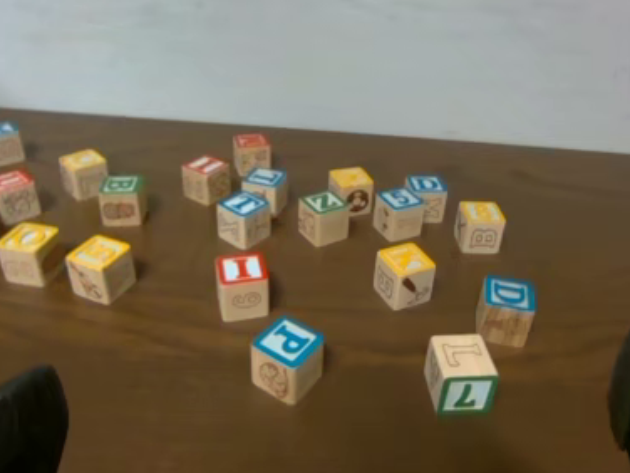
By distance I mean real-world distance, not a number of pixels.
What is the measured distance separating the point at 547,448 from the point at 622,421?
21.4 cm

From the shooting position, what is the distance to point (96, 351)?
328mm

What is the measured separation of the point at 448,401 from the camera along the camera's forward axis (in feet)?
0.961

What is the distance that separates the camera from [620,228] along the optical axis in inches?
18.45

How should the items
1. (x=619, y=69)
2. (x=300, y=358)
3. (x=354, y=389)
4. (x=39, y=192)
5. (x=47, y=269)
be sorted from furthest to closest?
(x=619, y=69) → (x=39, y=192) → (x=47, y=269) → (x=354, y=389) → (x=300, y=358)

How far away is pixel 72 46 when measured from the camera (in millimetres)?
586

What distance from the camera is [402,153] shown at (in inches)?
22.66

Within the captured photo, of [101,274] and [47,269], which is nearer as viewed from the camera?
[101,274]

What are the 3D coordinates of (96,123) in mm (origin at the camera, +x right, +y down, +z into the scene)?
(-242, -126, 608)

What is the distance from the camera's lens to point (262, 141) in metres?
0.511

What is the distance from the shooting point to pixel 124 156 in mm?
544

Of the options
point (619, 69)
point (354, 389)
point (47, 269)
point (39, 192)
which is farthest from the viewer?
point (619, 69)

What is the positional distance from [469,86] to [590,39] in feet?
0.421

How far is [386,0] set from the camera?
1.758ft

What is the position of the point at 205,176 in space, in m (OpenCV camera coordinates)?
(-0.091, -0.050, 0.455)

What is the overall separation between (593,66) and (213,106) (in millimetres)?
413

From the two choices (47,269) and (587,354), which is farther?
(47,269)

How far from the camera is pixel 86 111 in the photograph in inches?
24.70

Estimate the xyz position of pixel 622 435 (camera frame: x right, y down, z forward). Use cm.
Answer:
(5.4, 3.5, 9.5)

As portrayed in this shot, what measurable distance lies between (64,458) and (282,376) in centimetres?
11.2

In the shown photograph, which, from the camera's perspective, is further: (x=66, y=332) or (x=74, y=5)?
(x=74, y=5)

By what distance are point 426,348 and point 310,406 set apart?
0.281 feet

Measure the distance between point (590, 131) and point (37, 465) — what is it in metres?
0.635
